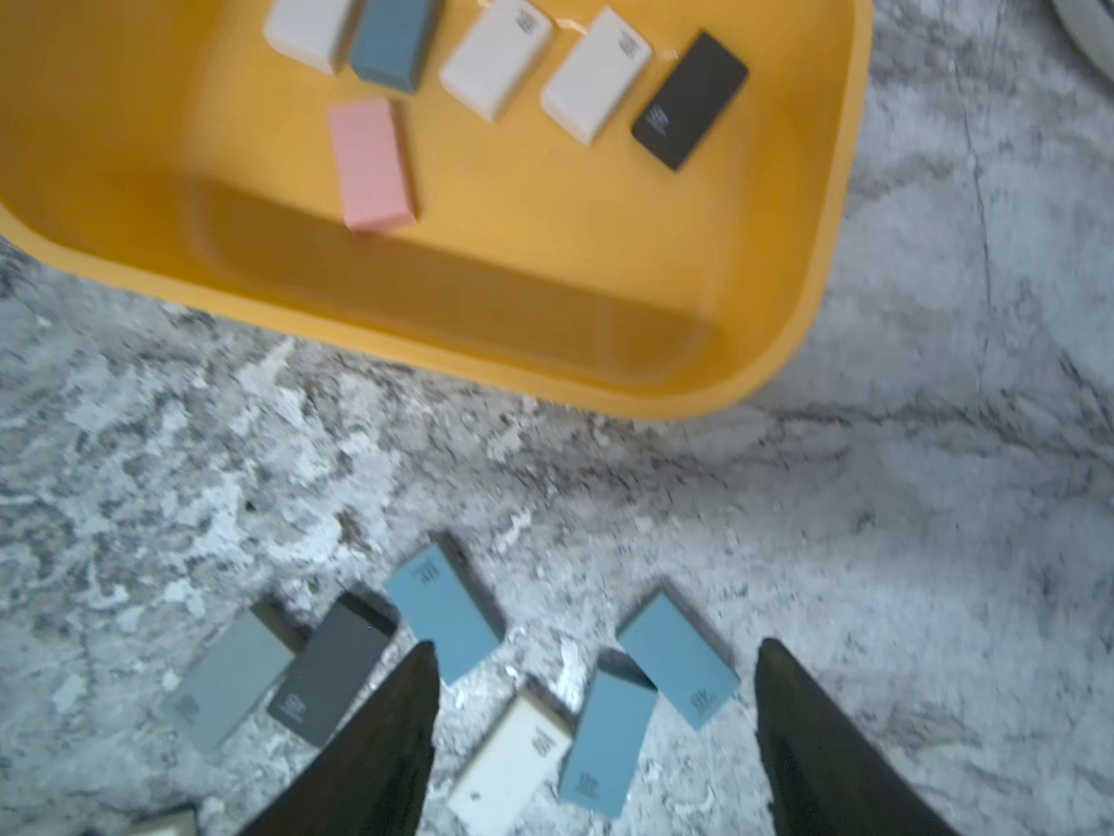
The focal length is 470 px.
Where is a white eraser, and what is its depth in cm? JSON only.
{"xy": [595, 76], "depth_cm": 18.7}
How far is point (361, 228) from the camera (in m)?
0.188
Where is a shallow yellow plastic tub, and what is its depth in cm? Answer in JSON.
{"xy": [590, 280], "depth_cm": 19.7}
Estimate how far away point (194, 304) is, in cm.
12.6
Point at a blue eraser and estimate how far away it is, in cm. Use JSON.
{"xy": [660, 637], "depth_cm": 17.9}
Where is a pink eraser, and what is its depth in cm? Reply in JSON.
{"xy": [372, 175], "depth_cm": 18.5}
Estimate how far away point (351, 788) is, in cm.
6.4
